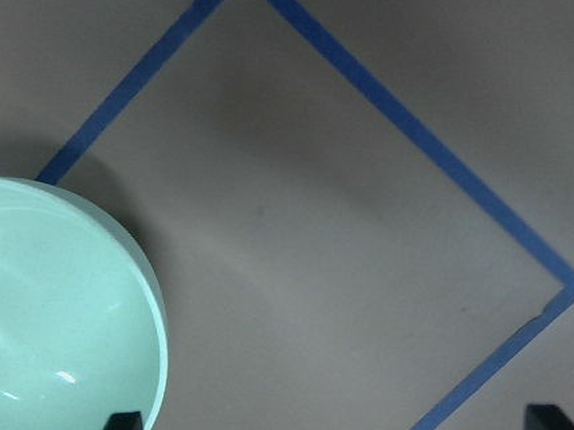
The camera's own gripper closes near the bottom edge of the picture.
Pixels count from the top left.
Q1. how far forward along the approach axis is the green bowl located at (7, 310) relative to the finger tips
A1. 0.152 m forward.

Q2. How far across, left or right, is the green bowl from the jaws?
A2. Maybe 0.152 m left.

